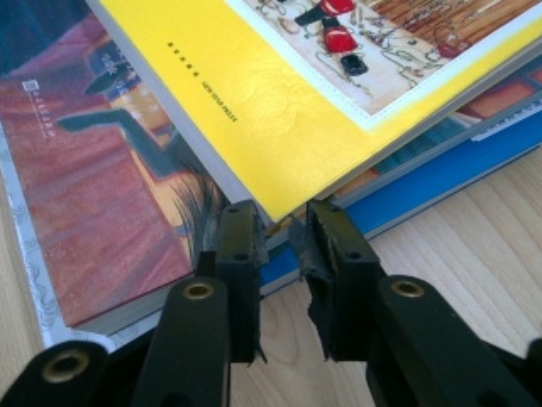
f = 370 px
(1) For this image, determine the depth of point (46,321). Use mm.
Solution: About 105 millimeters.
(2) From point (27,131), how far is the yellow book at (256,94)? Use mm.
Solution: About 82 millimeters.
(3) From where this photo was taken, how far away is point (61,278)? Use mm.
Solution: About 100 millimeters.
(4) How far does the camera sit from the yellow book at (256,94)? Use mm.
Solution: About 119 millimeters.
